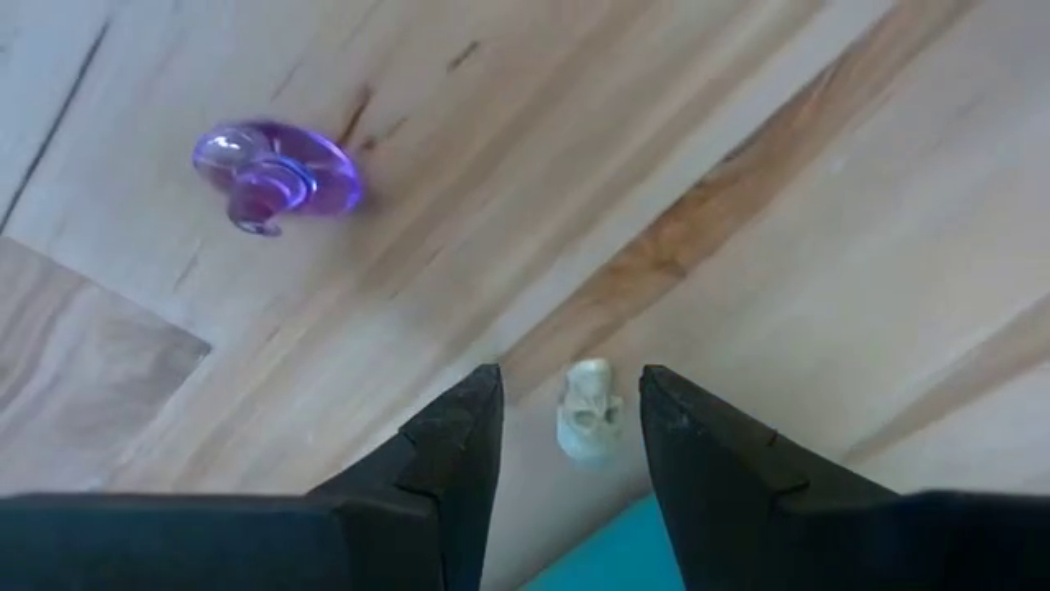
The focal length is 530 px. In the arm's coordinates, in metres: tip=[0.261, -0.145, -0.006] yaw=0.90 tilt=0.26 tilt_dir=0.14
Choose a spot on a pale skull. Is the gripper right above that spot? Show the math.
Pale skull: pixel (586, 412)
Spot straight below the gripper: (567, 368)
Gap right in the image ≈ 0.005 m
Gap up in the image ≈ -0.013 m
Image right, in the arm's axes = (cos(yaw), sin(yaw)) = (cos(0.90), sin(0.90)) = (0.622, 0.783)
Image up, in the arm's axes = (-sin(yaw), cos(yaw)) = (-0.783, 0.622)
Move = gap right * image right + gap up * image up = 0.005 * (0.622, 0.783) + (-0.013) * (-0.783, 0.622) = (0.013, -0.004) m
Target = tip + move = (0.261, -0.145) + (0.013, -0.004) = (0.274, -0.149) m
Length of the move = sqrt(0.013^2 + (-0.004)^2) = 0.014 m
Lined up (within 0.02 m)? 0.014 < 0.02, so yes
